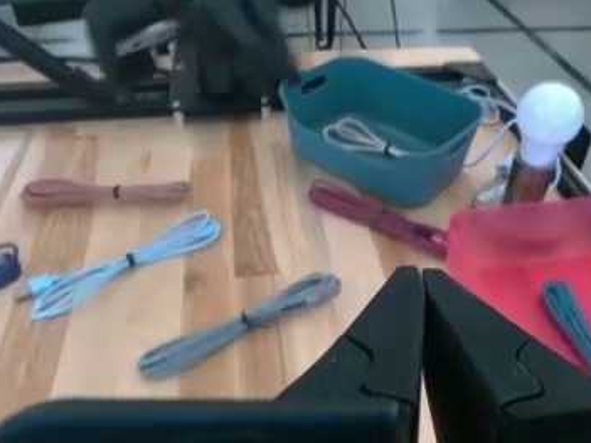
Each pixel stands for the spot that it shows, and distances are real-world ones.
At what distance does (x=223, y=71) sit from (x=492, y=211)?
1.261ft

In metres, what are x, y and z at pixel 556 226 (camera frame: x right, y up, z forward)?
(0.239, -0.005, 0.476)

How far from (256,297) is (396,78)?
0.318 m

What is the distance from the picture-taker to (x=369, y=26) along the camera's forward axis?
10.568 ft

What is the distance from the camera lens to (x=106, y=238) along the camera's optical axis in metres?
0.538

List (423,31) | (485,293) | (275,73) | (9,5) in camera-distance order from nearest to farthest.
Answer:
(275,73), (485,293), (9,5), (423,31)

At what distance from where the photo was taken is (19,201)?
0.581 m

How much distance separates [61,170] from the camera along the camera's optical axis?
617mm

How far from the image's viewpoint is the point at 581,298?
458 mm

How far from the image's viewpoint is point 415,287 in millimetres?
93

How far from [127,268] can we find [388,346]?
0.462 m

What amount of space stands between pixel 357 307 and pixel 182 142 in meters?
0.313

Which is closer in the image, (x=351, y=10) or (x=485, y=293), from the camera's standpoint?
(x=485, y=293)

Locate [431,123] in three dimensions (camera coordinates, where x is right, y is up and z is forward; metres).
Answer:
(0.160, 0.114, 0.622)

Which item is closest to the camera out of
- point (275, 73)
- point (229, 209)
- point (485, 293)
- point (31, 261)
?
point (275, 73)

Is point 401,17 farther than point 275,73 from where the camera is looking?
Yes

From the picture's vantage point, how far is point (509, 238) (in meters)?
0.477

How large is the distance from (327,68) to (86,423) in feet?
2.120

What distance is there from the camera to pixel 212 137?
0.668m

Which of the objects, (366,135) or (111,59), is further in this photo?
(366,135)

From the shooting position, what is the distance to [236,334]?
1.452 ft

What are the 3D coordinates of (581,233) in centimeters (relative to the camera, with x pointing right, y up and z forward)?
(26.9, -1.2, 48.6)
